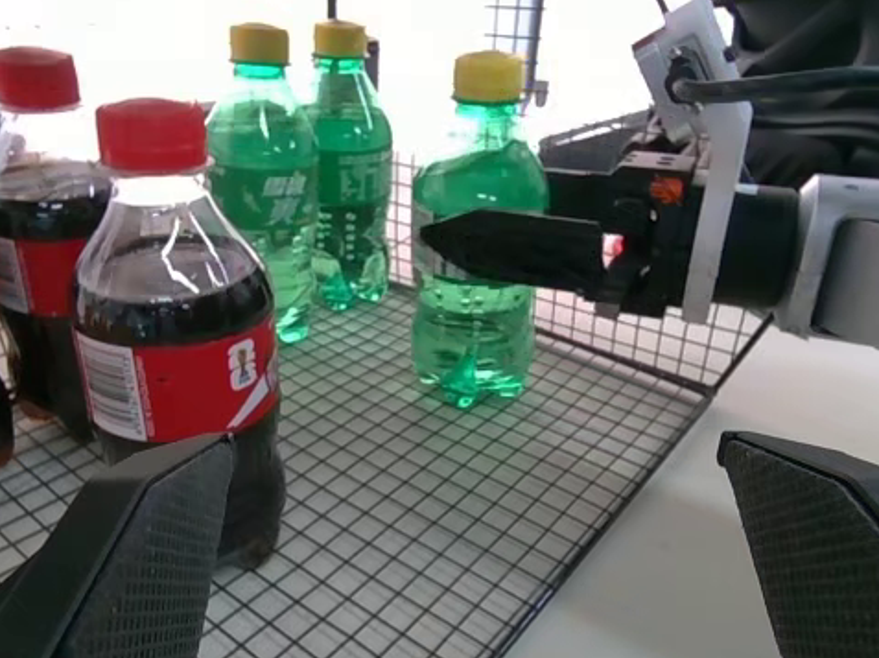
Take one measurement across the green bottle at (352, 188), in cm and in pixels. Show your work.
Physical size ~ 15.3 cm
Endpoints: (346, 22), (356, 298)
Size in the image = sqrt((356 - 346)**2 + (298 - 22)**2) = 276 px
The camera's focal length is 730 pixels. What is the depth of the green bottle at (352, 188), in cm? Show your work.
Distance from the camera = focal length * physical size / size in the image = 730 * 15.3 / 276 = 40.5 cm
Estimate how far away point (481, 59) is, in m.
0.289
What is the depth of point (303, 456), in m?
0.323
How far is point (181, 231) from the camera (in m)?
0.209
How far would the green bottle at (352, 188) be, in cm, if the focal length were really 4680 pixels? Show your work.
Distance from the camera = focal length * physical size / size in the image = 4680 * 15.3 / 276 = 259.4 cm
